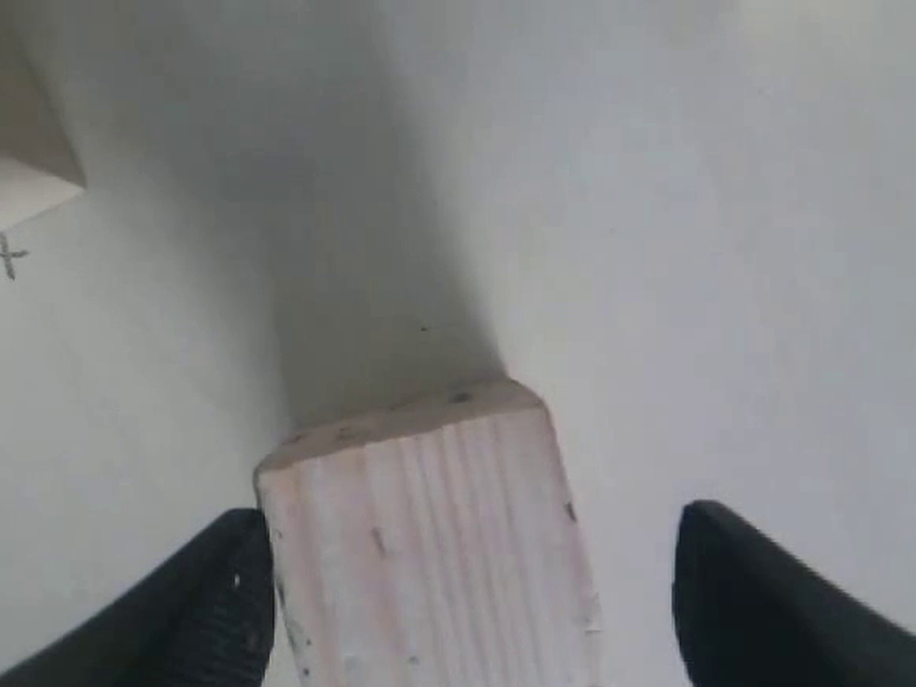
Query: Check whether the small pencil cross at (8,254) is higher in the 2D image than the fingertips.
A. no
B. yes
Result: B
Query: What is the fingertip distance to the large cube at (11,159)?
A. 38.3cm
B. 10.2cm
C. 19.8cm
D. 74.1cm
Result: B
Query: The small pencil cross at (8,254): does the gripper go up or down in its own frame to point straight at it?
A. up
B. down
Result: A
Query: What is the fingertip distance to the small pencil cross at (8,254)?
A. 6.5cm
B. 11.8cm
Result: B
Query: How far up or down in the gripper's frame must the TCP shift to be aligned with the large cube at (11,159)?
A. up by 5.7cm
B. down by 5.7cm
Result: A
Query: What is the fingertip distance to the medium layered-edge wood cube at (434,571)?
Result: 0.6cm.
